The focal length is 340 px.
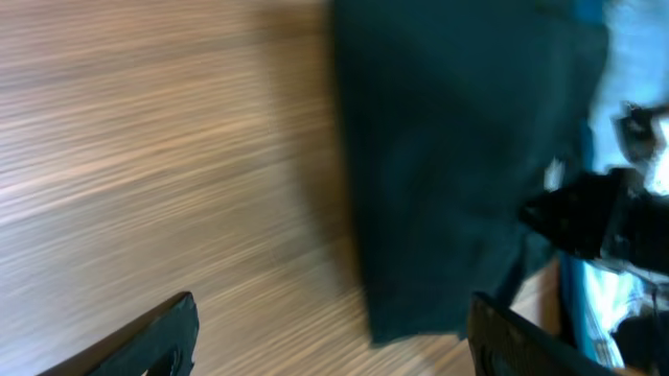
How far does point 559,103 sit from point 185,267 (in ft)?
1.194

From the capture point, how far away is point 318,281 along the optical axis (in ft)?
0.785

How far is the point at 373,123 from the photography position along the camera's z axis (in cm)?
23.6

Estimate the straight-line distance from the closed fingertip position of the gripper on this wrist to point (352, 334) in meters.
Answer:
0.187

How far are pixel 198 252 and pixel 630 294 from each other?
1.858ft

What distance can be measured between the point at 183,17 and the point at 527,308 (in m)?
0.427

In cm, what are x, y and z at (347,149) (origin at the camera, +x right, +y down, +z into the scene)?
(0.8, -2.7, 23.1)

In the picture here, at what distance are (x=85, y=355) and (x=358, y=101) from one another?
19.8 cm

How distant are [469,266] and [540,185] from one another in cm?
11.6

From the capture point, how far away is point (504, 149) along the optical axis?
0.306 m

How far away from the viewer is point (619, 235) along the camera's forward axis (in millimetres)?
227

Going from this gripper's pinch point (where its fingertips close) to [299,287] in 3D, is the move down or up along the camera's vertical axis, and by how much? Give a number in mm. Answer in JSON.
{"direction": "down", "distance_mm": 34}

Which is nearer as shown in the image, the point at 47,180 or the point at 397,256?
the point at 47,180

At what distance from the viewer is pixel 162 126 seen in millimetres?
174

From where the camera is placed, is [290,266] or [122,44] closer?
[122,44]

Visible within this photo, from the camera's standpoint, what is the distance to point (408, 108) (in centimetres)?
24.8

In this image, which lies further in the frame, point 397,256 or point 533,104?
point 533,104

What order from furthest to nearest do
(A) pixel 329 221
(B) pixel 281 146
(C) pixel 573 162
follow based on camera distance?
(C) pixel 573 162 > (A) pixel 329 221 > (B) pixel 281 146

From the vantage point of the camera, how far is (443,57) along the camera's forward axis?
25.5 cm

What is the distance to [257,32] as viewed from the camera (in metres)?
0.188

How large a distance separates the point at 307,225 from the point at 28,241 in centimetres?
14.3

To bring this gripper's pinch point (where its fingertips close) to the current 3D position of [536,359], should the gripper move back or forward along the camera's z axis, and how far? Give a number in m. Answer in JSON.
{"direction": "back", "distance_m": 0.031}

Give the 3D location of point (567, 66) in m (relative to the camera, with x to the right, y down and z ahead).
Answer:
(0.229, -0.121, 0.330)

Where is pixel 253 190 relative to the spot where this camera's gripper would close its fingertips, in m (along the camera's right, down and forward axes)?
(-0.048, -0.033, 0.109)

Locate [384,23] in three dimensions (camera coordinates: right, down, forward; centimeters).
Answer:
(3.3, -11.1, 22.5)

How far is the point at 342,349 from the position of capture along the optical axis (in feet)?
0.860

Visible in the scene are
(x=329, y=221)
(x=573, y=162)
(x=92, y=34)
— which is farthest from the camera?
(x=573, y=162)
